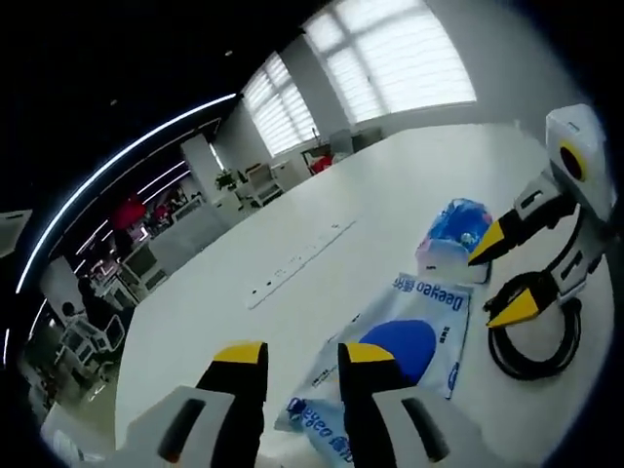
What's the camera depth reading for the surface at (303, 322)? Approximately 0.28 meters
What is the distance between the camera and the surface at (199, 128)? Approximately 4.29 meters
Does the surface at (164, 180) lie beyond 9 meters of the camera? No
